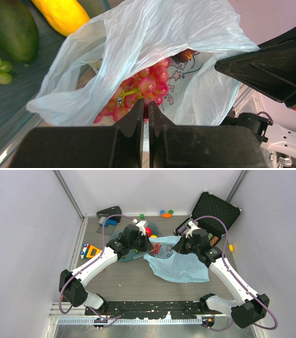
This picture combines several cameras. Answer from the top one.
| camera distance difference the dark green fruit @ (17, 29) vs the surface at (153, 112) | 10.6 centimeters |
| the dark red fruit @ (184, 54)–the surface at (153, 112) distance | 29.2 centimeters |
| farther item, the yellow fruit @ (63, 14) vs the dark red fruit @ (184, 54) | the dark red fruit |
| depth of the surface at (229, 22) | 15.7 centimeters |
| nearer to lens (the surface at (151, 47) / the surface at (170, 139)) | the surface at (170, 139) |
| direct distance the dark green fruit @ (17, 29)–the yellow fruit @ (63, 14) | 6.6 centimeters |
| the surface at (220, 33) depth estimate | 15.5 centimeters |
